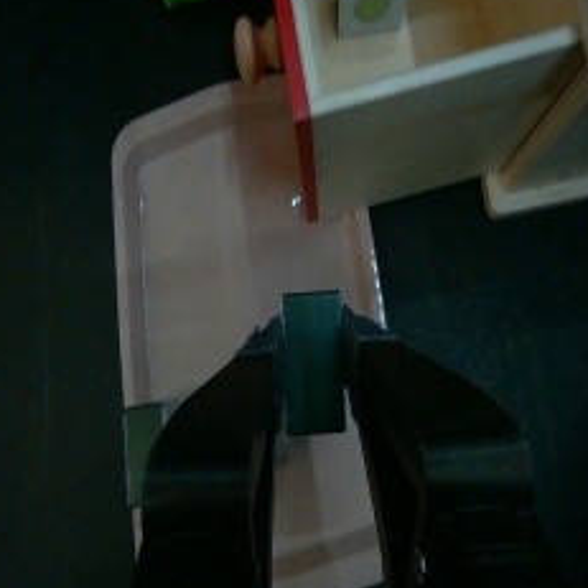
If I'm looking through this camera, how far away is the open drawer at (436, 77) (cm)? Around 14 cm
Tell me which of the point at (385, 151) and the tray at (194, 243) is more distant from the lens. The tray at (194, 243)
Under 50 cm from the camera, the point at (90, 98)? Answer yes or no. Yes
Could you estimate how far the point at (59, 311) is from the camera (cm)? Around 25 cm
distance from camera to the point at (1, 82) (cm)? Around 28 cm
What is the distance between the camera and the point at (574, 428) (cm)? Around 21 cm
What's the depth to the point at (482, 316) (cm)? Around 23 cm
